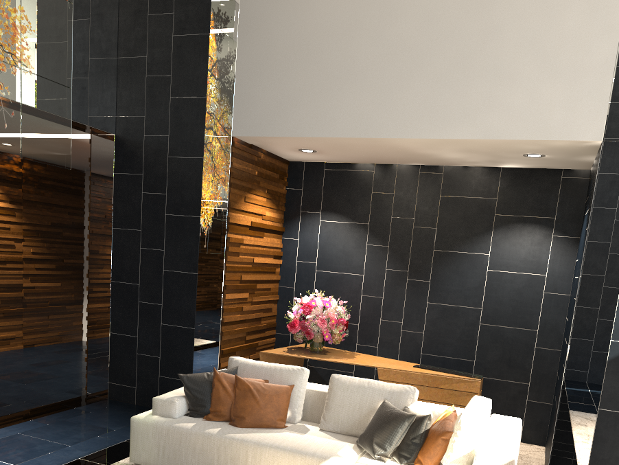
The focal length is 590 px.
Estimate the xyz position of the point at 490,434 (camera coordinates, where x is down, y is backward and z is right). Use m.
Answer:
(1.32, -3.75, 1.21)

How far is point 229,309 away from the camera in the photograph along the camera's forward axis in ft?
19.7

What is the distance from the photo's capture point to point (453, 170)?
6445 mm

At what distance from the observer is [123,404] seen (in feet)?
20.3

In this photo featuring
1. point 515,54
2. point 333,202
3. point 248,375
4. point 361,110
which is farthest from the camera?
point 333,202

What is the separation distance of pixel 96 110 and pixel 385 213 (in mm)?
3102

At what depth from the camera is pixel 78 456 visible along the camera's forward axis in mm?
4520

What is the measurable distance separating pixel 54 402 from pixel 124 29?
3.84 metres

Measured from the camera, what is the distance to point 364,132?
5.47 meters

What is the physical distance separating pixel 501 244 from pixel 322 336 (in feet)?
6.76

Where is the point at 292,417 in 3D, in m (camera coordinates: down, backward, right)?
(1.44, -4.50, -0.14)

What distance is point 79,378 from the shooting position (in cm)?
725

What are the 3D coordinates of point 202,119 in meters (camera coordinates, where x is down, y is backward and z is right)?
(-1.05, -6.10, -1.03)

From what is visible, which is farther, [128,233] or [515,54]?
[128,233]

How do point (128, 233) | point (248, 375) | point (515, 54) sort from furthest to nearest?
point (128, 233) > point (515, 54) > point (248, 375)

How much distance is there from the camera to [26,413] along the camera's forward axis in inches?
219

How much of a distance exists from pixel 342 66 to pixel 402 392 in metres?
2.92

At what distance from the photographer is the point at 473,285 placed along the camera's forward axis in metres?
6.26

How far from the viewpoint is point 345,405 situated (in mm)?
4357

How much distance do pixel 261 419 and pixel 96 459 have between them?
1.42m

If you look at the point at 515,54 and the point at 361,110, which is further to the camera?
the point at 361,110

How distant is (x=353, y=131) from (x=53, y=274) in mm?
6148

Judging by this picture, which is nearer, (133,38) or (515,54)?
(515,54)
